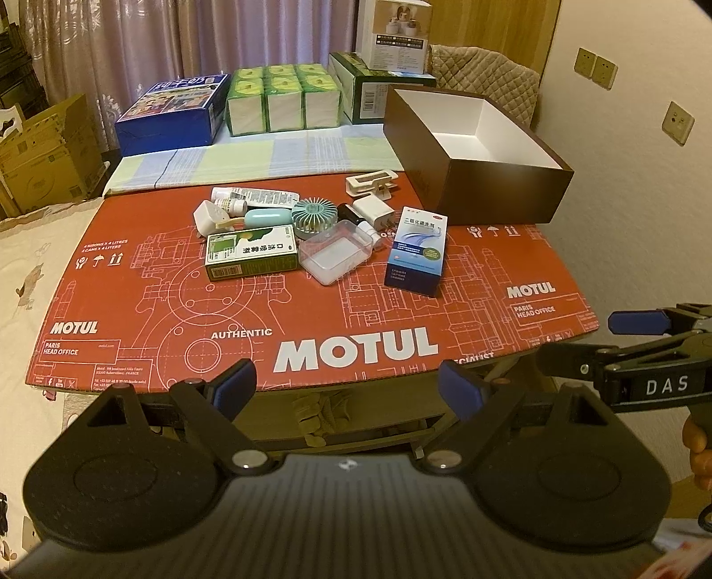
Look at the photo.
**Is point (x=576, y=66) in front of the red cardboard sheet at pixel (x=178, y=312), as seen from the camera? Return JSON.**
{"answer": false}

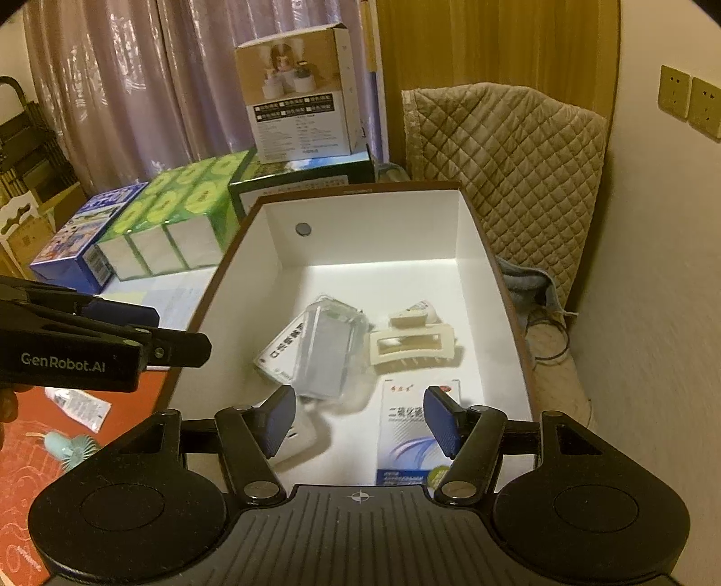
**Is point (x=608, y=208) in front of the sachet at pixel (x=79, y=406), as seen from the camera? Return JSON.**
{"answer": false}

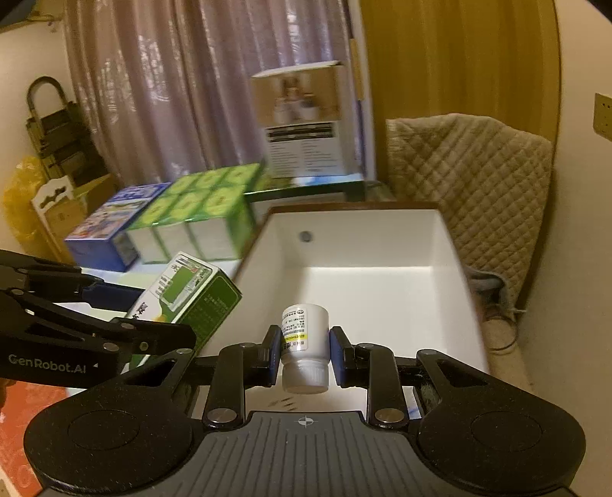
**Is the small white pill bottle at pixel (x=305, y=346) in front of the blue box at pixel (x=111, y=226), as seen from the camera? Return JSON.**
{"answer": true}

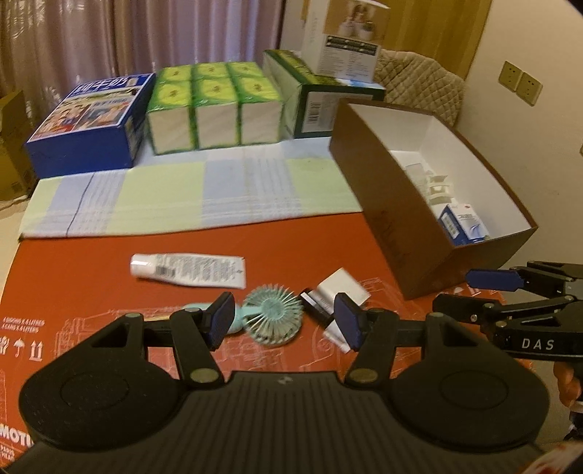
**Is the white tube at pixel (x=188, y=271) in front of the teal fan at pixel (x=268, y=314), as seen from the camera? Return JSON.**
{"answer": false}

